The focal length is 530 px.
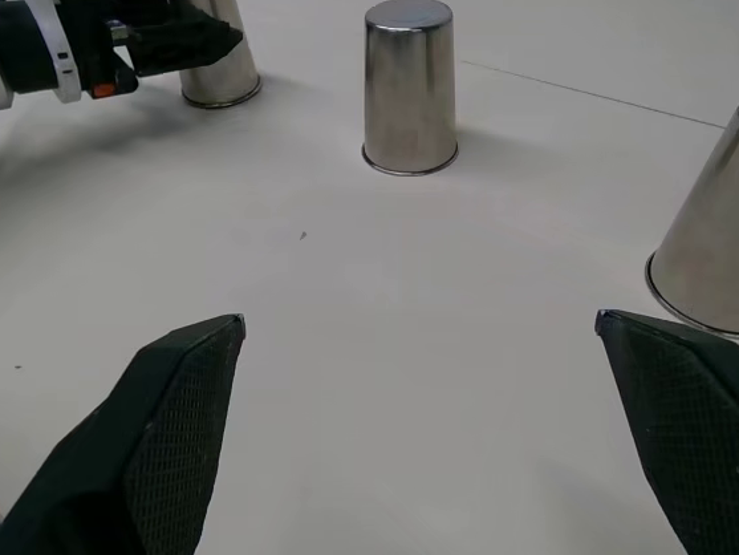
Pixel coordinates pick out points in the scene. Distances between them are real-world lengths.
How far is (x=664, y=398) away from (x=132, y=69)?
0.350 meters

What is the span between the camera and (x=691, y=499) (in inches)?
2.85

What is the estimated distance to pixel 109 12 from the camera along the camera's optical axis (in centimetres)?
31.2

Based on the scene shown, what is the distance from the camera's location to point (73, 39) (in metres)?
0.305

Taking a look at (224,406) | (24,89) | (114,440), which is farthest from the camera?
(24,89)

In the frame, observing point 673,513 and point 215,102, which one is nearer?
point 673,513

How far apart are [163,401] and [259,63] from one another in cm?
42.3

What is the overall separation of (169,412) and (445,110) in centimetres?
27.1

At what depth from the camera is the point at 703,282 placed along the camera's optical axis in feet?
0.732

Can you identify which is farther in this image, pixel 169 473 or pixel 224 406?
pixel 224 406

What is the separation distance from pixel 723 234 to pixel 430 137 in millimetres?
159

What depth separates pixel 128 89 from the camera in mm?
333

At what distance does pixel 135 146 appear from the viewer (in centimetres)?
35.6

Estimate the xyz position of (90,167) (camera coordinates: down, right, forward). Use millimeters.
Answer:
(-72, -183, 342)

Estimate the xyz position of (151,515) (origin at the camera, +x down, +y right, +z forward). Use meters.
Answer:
(0.029, -0.026, 0.062)

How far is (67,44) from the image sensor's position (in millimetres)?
303

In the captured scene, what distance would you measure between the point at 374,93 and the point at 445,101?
1.60 inches

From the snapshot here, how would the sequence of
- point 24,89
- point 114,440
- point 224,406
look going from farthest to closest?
point 24,89, point 224,406, point 114,440

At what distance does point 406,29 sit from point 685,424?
24.7cm

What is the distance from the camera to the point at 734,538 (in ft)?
0.211

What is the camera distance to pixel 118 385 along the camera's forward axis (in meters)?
0.070

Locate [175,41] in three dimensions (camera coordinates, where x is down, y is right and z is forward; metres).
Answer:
(-0.147, -0.121, 0.326)

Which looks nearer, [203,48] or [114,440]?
[114,440]
